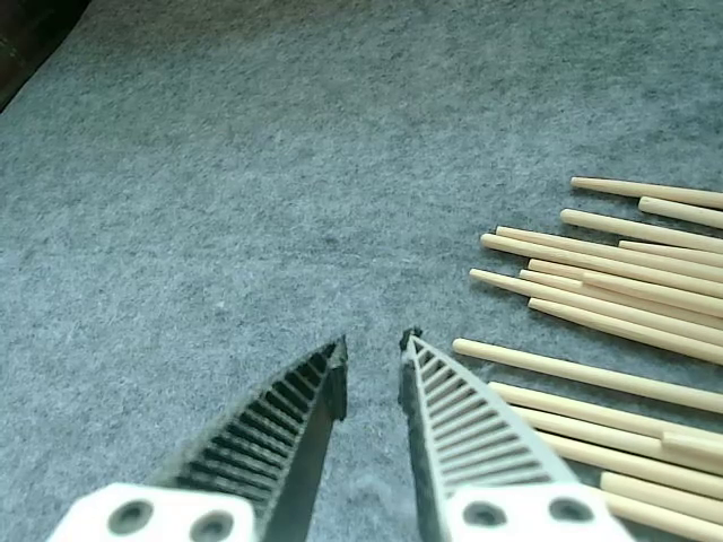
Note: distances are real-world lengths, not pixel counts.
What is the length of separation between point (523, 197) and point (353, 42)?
0.560ft

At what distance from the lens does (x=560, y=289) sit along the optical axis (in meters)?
0.188

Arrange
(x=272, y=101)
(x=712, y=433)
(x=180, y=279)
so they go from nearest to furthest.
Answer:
(x=712, y=433)
(x=180, y=279)
(x=272, y=101)

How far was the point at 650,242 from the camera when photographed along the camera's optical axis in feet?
0.621

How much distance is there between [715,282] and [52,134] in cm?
42.6

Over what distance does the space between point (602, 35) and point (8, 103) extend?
0.485 meters

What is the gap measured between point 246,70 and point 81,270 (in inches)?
6.58

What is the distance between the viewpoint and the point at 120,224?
300mm

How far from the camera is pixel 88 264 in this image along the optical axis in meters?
0.290

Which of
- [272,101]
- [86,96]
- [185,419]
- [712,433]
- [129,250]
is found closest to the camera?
[712,433]

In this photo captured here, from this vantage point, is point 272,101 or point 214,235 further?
point 272,101

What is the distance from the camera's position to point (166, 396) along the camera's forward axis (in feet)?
0.734

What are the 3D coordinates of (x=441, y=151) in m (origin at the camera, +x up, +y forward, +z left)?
(0.058, 0.249, -0.039)

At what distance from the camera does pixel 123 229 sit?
296 mm

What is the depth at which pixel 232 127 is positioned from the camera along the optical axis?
1.039ft

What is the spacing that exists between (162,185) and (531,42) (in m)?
0.223

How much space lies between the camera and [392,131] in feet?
0.877

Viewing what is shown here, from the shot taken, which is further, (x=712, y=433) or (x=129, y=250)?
(x=129, y=250)

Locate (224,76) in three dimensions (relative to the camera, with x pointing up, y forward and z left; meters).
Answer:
(0.134, 0.352, 0.094)

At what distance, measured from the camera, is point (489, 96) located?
25.8 cm

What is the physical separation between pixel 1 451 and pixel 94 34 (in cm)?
38.3

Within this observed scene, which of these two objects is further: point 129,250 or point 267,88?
point 267,88

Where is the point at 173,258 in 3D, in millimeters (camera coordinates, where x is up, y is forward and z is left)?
(7, 270, 99)
